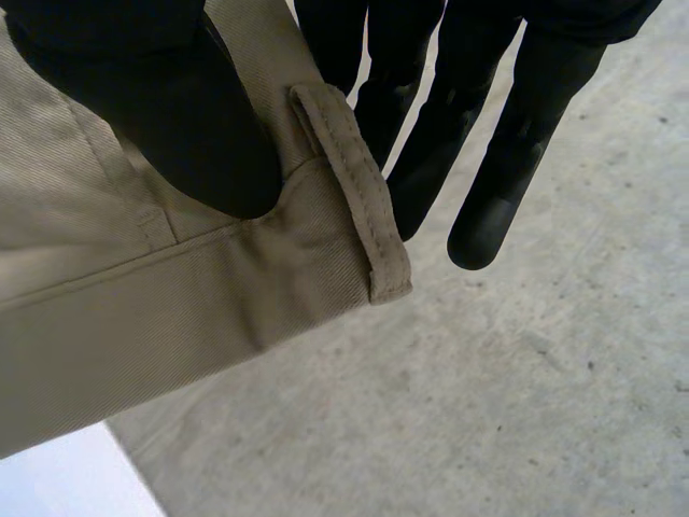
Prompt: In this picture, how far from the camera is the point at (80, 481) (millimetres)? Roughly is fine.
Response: 561 millimeters

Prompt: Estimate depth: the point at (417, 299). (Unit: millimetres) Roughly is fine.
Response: 613 millimeters

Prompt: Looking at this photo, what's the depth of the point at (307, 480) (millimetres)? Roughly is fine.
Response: 606 millimeters

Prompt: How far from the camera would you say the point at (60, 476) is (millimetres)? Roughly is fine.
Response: 543 millimeters

